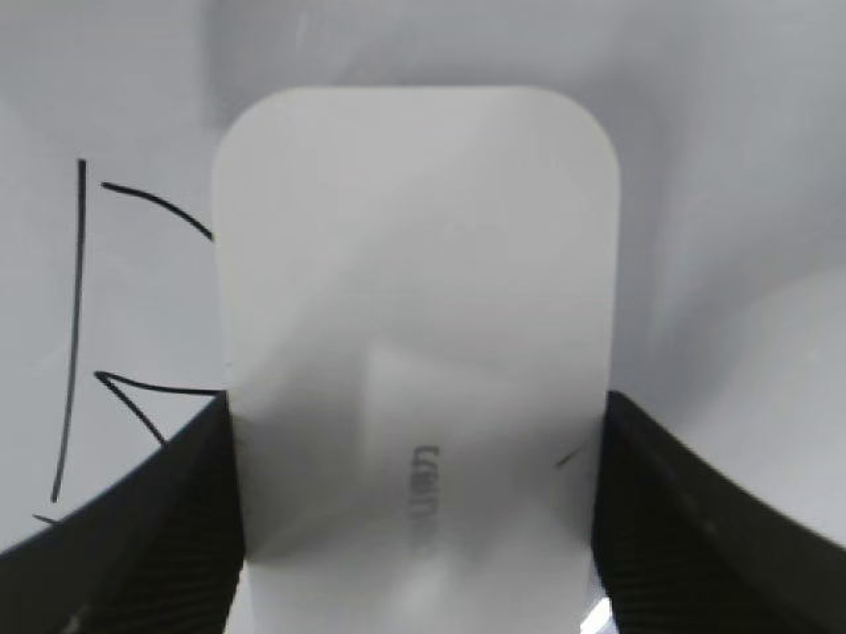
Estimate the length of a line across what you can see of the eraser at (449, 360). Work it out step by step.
True size ≈ 5.8 cm
Endpoints: (229, 360), (610, 360)
Apparent size = 610 − 229 = 381 px
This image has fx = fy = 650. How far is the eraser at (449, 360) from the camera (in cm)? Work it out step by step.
Depth = focal length × true size ÷ apparent size = 650 × 5.8 ÷ 381 = 9.9 cm
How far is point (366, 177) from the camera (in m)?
0.093
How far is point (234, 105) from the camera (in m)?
0.123
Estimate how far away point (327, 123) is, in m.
0.091
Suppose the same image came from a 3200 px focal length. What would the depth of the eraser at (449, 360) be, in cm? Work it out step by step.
Depth = focal length × true size ÷ apparent size = 3200 × 5.8 ÷ 381 = 48.7 cm
